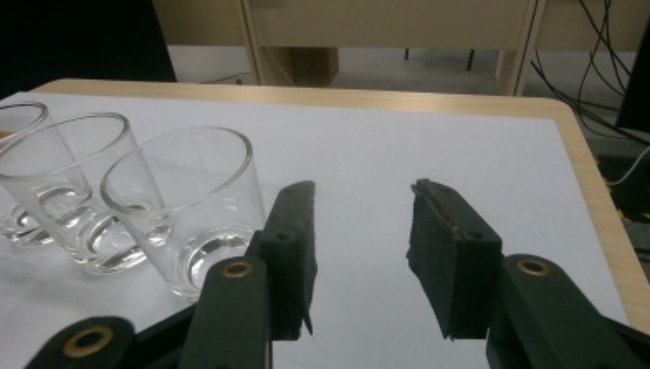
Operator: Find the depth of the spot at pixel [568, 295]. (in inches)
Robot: Roughly 2.4 in from the viewpoint.
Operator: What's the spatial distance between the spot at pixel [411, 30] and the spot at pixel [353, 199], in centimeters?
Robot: It comes to 141.4 cm.
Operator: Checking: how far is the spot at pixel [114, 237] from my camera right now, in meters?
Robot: The camera is 0.230 m from the spot at pixel [114, 237].
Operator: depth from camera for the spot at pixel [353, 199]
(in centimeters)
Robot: That's 27.6 cm.
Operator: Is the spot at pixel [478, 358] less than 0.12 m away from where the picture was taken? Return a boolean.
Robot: false
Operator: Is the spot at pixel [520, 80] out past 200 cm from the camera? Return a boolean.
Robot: false
